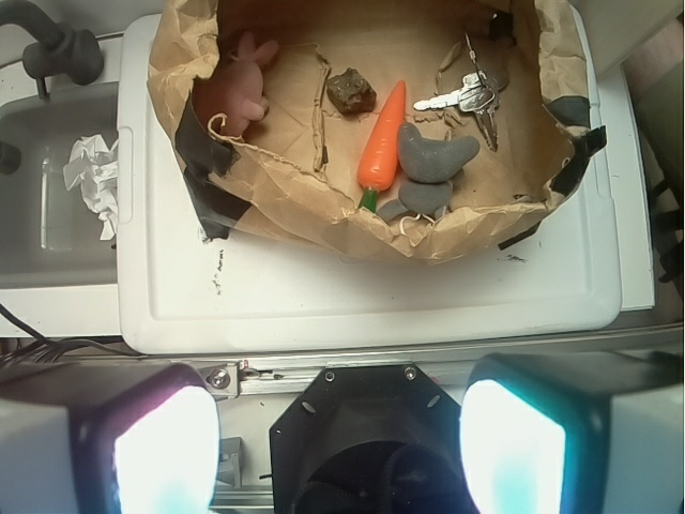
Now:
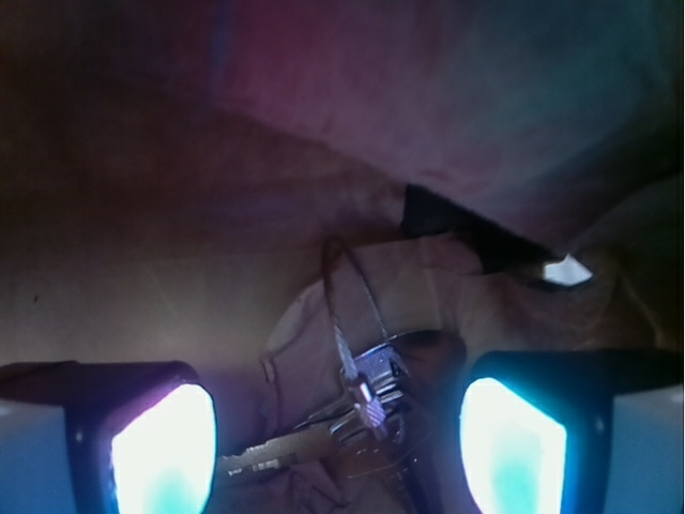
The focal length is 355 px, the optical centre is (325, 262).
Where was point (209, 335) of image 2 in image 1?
[421, 66]
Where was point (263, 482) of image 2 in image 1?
[435, 112]
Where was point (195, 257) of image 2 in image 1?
[418, 42]
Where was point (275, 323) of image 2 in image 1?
[443, 65]
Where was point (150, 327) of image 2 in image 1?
[404, 61]
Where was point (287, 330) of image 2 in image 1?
[447, 67]
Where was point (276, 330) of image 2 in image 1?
[443, 66]
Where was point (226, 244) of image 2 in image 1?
[428, 39]
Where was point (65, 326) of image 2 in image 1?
[379, 58]
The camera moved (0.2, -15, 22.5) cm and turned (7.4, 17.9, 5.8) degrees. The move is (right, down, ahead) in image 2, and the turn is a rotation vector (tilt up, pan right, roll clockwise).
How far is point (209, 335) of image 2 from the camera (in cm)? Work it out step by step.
Match in image 1: (421, 66)
Lens distortion: small
Without the rotation = (421, 66) rotated by (-7.4, -17.9, -5.8) degrees = (289, 124)
Disparity in y = 124 − 335 = -211 px
Pixels from centre = 124 − 262 = -138 px
Depth = (focal length × move down − pixels from centre × move ahead) ÷ disparity = (355 × (-15) − (-138) × 22.5) ÷ (-211) = (-5325 − (-3105)) ÷ (-211) = -2220 ÷ (-211) = 10.5 cm
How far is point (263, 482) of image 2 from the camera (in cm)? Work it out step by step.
Match in image 1: (435, 112)
Lens distortion: too large to triangulate
Estimated depth ≈ 9.2 cm
